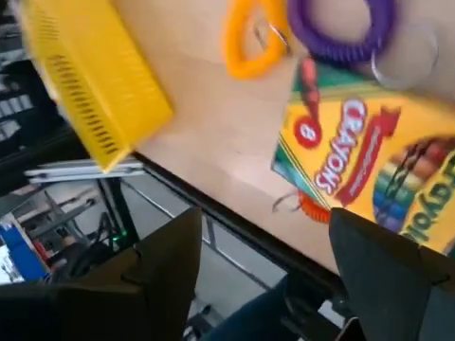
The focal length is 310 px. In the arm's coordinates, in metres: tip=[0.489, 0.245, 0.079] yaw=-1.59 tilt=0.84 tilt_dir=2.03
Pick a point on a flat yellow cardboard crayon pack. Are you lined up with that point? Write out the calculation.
Flat yellow cardboard crayon pack: pixel (393, 170)
Going straight down, the gripper lands at: (359, 145)
Gap right in the picture ≈ 0.018 m
Gap up in the picture ≈ -0.003 m
Picture right, in the arm's axes = (cos(yaw), sin(yaw)) = (cos(-1.59), sin(-1.59)) = (-0.019, -1.000)
Picture up, in the arm's axes = (-sin(yaw), cos(yaw)) = (1.000, -0.019)
Move = gap right × picture right + gap up × picture up = 0.018 × (-0.019, -1.000) + (-0.003) × (1.000, -0.019) = (-0.003, -0.018) m
Goal = tip + move = (0.489, 0.245) + (-0.003, -0.018) = (0.486, 0.227) m
Distance to move = √((-0.003)² + (-0.018)²) = 0.018 m
Lined up (within 0.02 m)? 0.018 < 0.02, so yes
